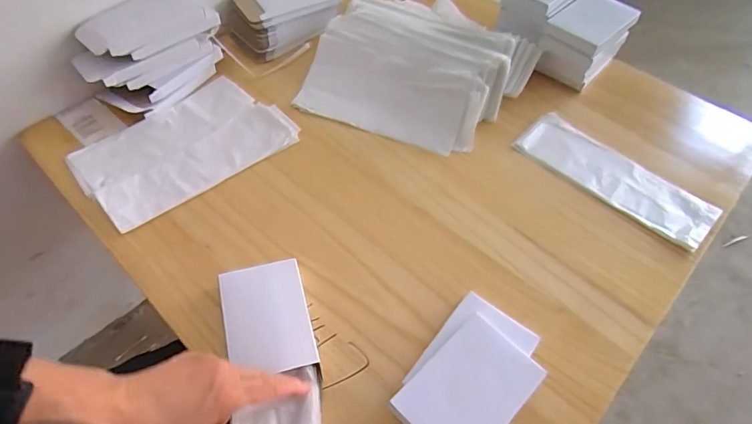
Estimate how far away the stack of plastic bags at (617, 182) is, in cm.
59.4
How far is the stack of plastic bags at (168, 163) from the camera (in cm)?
61.0
